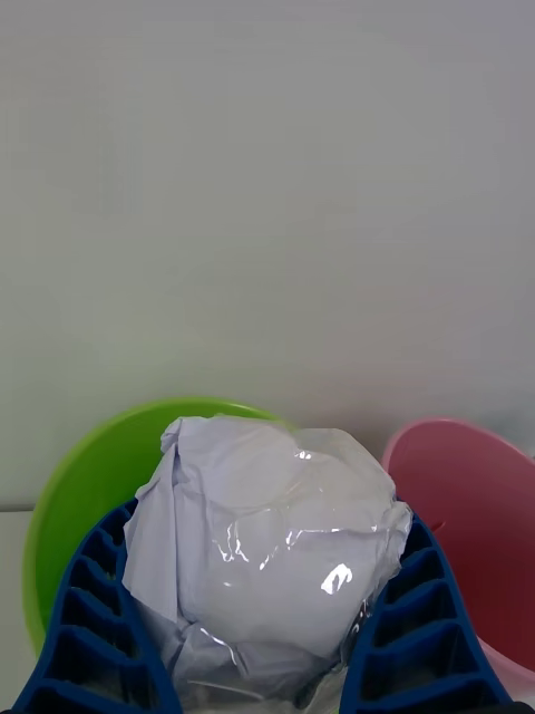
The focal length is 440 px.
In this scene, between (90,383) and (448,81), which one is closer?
(448,81)

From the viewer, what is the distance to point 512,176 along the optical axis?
0.906ft

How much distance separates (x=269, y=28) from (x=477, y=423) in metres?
0.399

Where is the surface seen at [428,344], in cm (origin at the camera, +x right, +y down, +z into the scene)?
(13.5, -1.3, 36.3)

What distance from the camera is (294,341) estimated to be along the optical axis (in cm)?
32.9

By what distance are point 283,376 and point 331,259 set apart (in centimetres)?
10.5

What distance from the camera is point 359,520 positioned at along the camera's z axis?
9.2cm

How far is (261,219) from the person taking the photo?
0.858 feet

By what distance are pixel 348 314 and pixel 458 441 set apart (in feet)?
0.428

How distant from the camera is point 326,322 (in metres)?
0.323

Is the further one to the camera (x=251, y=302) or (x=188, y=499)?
(x=251, y=302)

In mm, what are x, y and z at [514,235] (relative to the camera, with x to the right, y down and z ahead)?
(176, -87, 308)

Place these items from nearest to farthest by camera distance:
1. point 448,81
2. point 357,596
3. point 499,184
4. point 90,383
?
point 357,596, point 448,81, point 499,184, point 90,383

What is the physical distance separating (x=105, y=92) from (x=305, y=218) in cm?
12.4

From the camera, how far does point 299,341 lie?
0.330m

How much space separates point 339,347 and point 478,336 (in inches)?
5.00

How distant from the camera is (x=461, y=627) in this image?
81mm

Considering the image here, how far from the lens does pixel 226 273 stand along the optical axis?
0.919ft

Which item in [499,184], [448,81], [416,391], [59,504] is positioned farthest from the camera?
[416,391]

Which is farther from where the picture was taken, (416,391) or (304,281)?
(416,391)

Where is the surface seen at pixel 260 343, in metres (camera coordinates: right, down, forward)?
(-0.004, -0.012, 0.323)

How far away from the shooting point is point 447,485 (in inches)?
14.39
